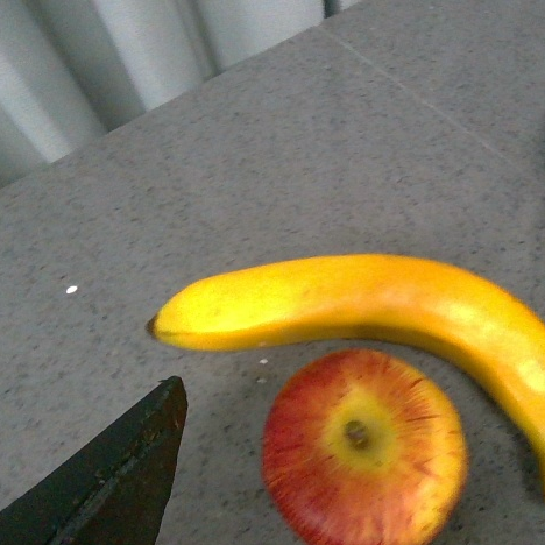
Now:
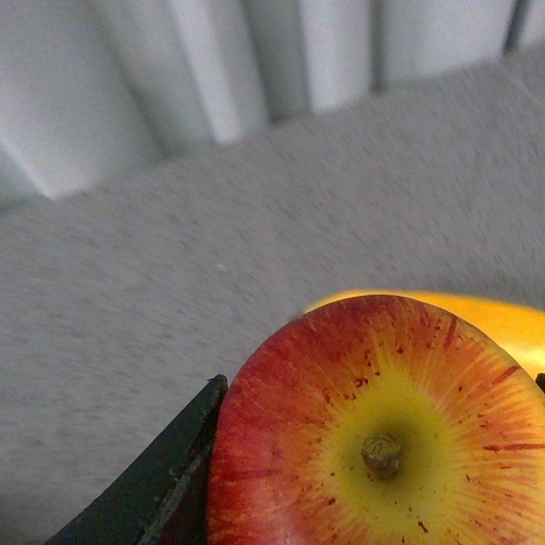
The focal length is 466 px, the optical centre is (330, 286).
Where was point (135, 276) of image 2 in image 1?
out of view
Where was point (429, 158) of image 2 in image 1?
[269, 134]
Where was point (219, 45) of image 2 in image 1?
[13, 55]
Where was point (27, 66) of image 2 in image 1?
out of view
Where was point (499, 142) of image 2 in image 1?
[334, 105]
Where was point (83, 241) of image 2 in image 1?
out of view
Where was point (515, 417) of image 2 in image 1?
moved
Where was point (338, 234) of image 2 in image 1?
[189, 227]
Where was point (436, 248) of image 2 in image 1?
[288, 219]
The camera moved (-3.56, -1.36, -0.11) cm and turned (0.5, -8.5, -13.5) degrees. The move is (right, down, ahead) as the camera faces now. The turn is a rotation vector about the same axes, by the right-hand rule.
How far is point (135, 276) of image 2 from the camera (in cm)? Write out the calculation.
Match in image 1: out of view, so can't triangulate
Estimated depth ≈ 26.5 cm
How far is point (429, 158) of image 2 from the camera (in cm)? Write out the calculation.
Match in image 1: (269, 134)
Lens distortion: small
With the camera's turn undone = (269, 134) rotated by (-0.5, 8.5, 13.5) degrees = (374, 137)
Parallax in x = 374 − 429 = -55 px
Pixels from centre = 374 − 330 = 44 px
Depth = (focal length × move right − pixels from centre × move ahead) ÷ parallax = (466 × (-3.56) − 44 × (-0.11)) ÷ (-55) = (-1658.96 − (-4.84)) ÷ (-55) = -1654.12 ÷ (-55) = 30.1 cm
